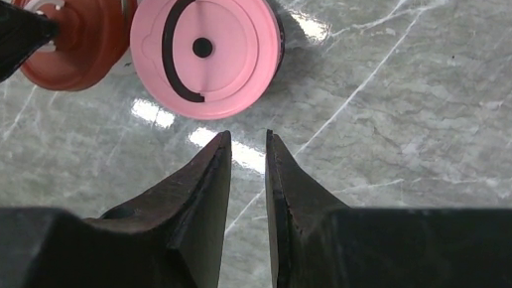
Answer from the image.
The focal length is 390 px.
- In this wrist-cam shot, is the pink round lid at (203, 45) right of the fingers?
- No.
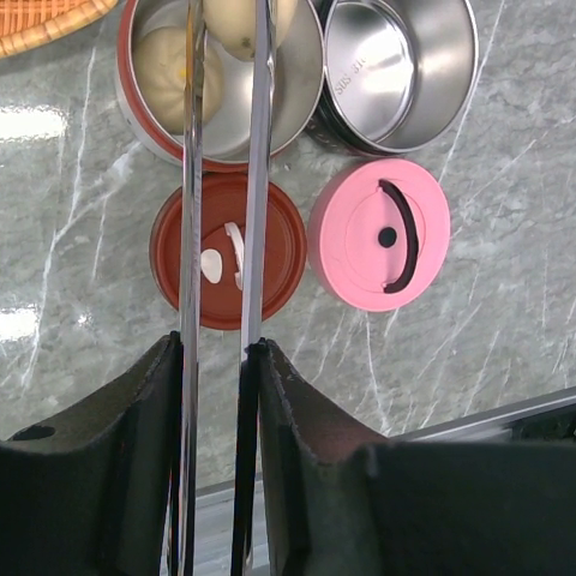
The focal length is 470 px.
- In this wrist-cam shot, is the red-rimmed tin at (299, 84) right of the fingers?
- Yes.
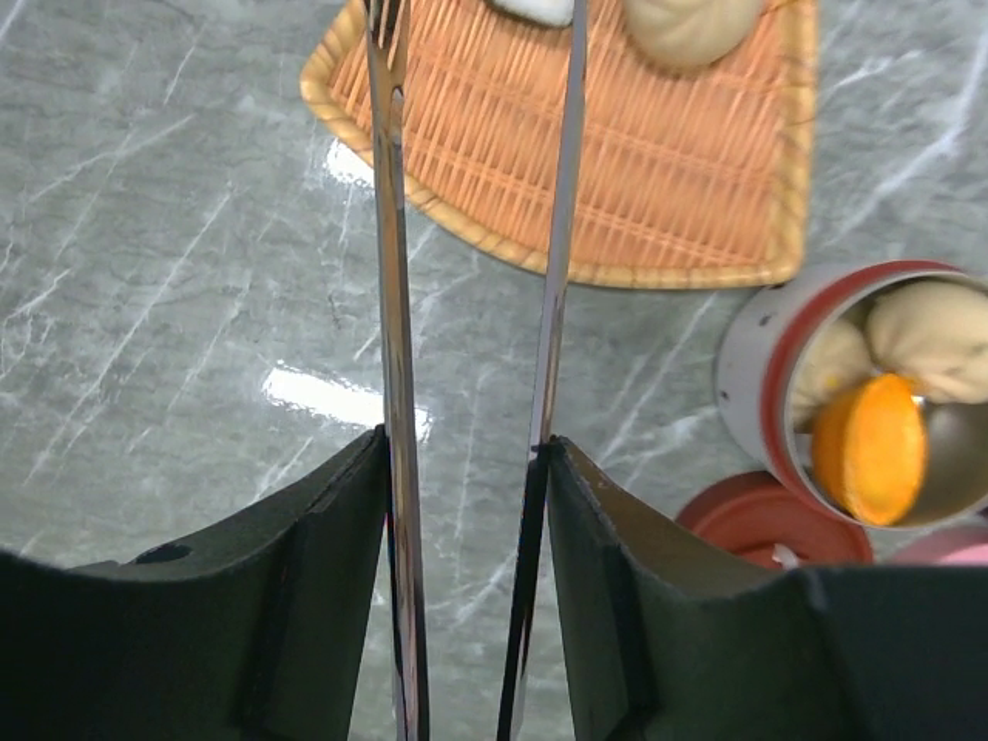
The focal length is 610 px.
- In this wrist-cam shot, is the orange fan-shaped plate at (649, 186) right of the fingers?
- Yes.
